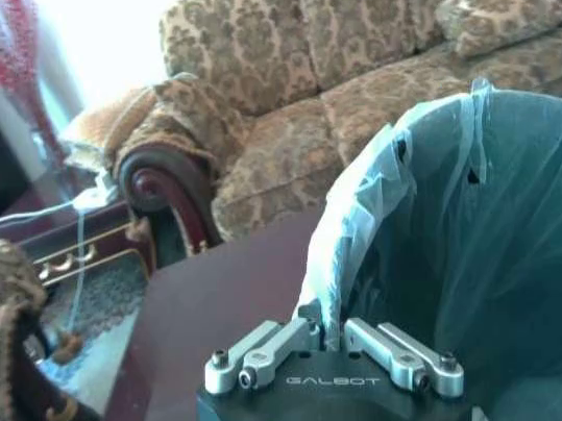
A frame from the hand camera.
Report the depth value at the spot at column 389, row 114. Estimated at 1.26 m.
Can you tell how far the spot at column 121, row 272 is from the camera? Looks like 1.91 m.
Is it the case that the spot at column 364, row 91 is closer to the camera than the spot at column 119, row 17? yes
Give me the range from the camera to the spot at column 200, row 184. The spot at column 200, row 184 sits about 1.37 m away.
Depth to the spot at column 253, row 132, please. The depth is 1.63 m.
